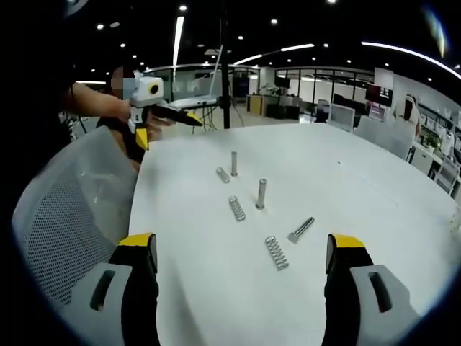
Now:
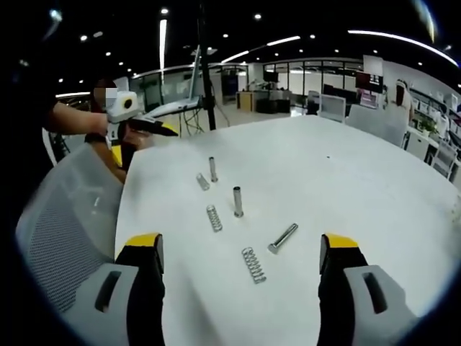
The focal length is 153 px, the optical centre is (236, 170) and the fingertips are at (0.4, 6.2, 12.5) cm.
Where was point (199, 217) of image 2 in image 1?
[221, 207]
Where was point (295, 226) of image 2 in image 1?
[312, 219]
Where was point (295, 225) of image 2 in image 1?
[312, 219]
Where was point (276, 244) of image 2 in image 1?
[296, 233]
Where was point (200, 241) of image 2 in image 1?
[223, 229]
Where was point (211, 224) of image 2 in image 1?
[234, 214]
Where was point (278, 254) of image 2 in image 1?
[297, 244]
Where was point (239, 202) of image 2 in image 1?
[262, 195]
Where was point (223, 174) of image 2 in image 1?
[242, 169]
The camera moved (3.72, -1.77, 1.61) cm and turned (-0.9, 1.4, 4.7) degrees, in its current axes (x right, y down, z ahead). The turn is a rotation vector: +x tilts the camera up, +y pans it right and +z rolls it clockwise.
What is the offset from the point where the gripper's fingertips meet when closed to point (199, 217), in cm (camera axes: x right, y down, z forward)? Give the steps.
Same point in image 1: (221, 207)
Lens distortion: too large to triangulate
Depth by eye: about 25.7 cm
Right of the camera: about -6.5 cm
Down from the camera: about 8.4 cm
Offset = (right, down, depth) - fingertips = (-6.5, 8.4, 25.7) - (0.4, 6.2, 12.5) = (-6.9, 2.2, 13.2) cm
Is that point where the fingertips would close? no
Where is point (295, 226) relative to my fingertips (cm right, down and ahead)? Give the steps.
Same point in image 1: (312, 219)
Lens distortion: too large to triangulate
Depth by eye: about 21.5 cm
Right of the camera: about 9.3 cm
Down from the camera: about 8.8 cm
Offset = (right, down, depth) - fingertips = (9.3, 8.8, 21.5) - (0.4, 6.2, 12.5) = (8.9, 2.6, 9.0) cm
Is that point where the fingertips would close? no
